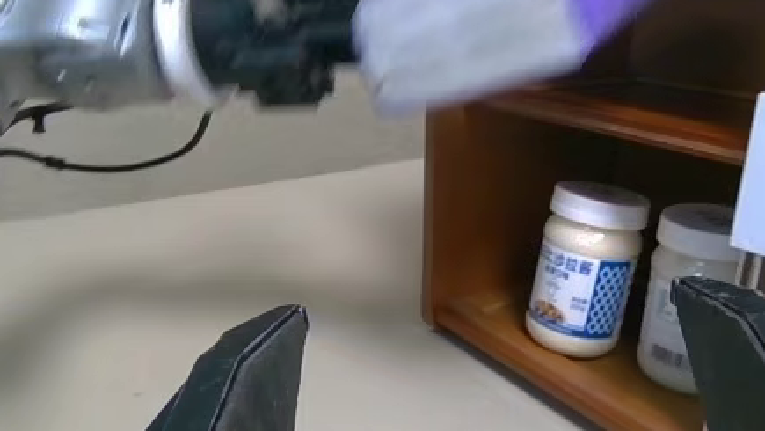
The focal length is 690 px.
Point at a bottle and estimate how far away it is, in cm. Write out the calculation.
Position in the image: (593, 229)
Edges: (540, 259), (629, 280)
Size in pixels = √((629 - 540)² + (280 - 259)²) = 91 px
Physical size ≈ 5.0 cm
Depth = focal length × physical size / size in pixels = 690 × 5.0 / 91 = 37.9 cm
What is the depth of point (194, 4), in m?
0.269
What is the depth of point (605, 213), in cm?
36.7
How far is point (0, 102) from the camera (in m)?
0.286
